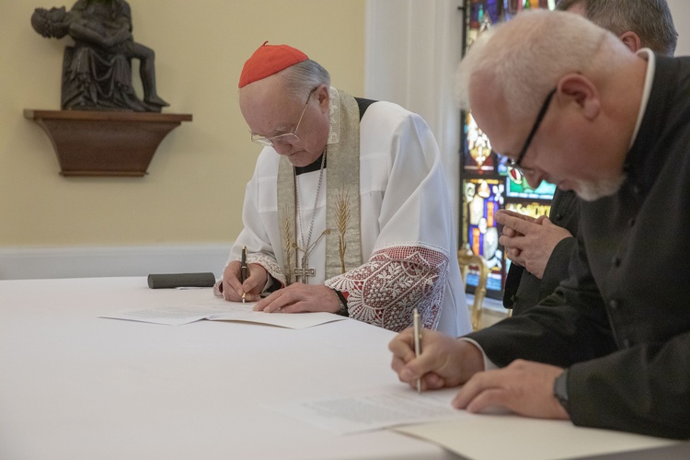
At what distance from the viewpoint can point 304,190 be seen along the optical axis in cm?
407

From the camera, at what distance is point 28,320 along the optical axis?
312 cm

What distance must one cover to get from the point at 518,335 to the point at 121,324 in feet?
4.68

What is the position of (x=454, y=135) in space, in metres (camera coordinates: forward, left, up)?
(6.64, -0.82, 0.70)

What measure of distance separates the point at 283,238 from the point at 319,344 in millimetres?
1522

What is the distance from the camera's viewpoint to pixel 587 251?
86.5 inches

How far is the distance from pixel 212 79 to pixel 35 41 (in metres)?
1.22

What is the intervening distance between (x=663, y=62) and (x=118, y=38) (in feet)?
15.2

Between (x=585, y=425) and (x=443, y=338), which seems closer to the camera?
(x=585, y=425)

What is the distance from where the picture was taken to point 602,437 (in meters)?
1.67

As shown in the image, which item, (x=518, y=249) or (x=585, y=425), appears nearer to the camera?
(x=585, y=425)

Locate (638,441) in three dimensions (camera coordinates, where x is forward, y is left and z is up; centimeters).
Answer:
(165, -54, -39)

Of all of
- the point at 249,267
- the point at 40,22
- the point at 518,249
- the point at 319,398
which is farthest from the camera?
the point at 40,22

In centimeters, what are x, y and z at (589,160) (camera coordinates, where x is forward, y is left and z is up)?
(187, -51, 15)

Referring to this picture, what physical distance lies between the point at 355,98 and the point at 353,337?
1.68 m

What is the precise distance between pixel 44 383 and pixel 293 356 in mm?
644

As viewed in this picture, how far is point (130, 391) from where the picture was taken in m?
2.07

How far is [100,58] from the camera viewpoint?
5.90 m

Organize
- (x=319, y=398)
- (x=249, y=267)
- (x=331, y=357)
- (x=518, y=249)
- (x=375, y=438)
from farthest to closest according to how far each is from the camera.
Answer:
1. (x=249, y=267)
2. (x=518, y=249)
3. (x=331, y=357)
4. (x=319, y=398)
5. (x=375, y=438)

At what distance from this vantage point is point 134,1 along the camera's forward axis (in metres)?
6.11

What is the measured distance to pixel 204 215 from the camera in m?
6.43

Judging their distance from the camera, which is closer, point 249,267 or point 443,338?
point 443,338

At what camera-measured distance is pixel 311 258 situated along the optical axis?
13.0 ft
